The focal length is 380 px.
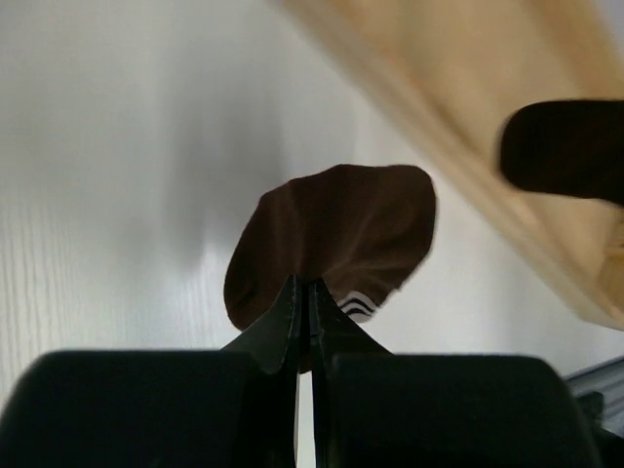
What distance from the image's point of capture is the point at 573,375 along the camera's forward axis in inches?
20.73

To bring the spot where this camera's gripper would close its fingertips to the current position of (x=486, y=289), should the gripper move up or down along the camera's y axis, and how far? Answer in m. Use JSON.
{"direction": "down", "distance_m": 0.039}

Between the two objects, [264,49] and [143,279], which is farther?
[264,49]

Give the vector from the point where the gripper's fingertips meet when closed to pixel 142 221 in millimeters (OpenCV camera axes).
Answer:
(-117, -30, 115)

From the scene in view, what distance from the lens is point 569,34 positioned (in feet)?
1.358

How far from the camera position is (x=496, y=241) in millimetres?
429

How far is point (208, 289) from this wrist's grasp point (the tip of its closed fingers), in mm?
160

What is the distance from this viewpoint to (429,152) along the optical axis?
0.358 m

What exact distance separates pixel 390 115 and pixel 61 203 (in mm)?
264

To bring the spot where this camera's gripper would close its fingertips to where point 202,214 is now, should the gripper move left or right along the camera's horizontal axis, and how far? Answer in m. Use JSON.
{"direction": "left", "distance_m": 0.080}

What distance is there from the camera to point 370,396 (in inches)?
1.25

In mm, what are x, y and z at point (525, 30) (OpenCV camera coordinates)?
(233, -228, 414)

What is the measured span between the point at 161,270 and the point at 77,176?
0.082 metres

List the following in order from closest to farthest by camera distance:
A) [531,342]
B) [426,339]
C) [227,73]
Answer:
[227,73], [426,339], [531,342]

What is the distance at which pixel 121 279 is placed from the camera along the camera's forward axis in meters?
0.261

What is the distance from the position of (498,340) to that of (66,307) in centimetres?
43.7

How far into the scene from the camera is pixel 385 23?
335 millimetres

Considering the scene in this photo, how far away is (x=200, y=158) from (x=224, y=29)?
0.318 ft

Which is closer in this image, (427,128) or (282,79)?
(282,79)

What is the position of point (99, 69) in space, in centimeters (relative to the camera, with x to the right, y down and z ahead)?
(-13.9, -10.9, 24.5)

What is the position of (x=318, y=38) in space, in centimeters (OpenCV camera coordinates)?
(0.4, -15.7, 29.8)

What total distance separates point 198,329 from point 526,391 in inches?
11.10

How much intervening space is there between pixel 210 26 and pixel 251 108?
6.3 centimetres

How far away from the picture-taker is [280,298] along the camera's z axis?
0.115 meters

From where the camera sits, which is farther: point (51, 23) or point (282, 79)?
point (282, 79)

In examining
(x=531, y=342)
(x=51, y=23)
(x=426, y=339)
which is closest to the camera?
(x=51, y=23)

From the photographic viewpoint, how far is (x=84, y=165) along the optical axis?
245mm
